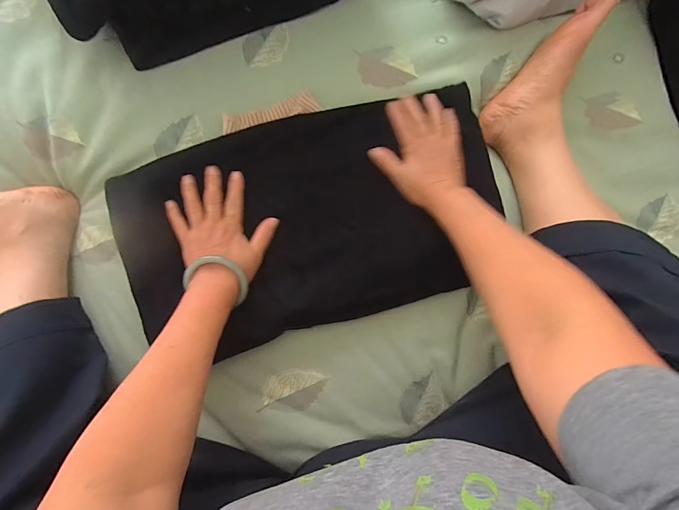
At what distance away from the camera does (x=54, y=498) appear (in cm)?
22.8

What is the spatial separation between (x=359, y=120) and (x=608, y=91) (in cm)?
39.6

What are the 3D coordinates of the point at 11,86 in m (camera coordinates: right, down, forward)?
(-0.435, -0.223, 0.447)

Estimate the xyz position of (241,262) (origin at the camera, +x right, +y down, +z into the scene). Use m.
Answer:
(-0.123, 0.009, 0.422)

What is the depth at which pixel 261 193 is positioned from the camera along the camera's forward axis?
0.450m

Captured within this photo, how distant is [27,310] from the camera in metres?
0.378

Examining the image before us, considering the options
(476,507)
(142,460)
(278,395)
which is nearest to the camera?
(476,507)

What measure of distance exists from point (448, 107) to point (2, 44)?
0.605m

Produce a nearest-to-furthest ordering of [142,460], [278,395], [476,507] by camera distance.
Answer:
[476,507] < [142,460] < [278,395]

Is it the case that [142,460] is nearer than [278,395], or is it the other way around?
[142,460]

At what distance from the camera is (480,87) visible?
50.7 centimetres

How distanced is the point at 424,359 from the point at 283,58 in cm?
47.2

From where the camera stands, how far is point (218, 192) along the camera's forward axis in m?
0.445

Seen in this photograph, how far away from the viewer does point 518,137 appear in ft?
1.612

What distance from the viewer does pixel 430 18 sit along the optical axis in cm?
49.9

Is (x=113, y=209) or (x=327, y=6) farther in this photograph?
(x=327, y=6)

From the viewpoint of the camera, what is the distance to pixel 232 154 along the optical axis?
446 mm

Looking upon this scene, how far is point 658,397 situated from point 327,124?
0.416 meters

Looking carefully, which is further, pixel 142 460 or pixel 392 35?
pixel 392 35

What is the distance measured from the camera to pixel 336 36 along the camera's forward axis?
488 millimetres

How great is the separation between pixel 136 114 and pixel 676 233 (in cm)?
81.6

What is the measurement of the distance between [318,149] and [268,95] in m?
0.107

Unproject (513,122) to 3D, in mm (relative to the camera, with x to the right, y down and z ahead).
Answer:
(253, -193, 491)
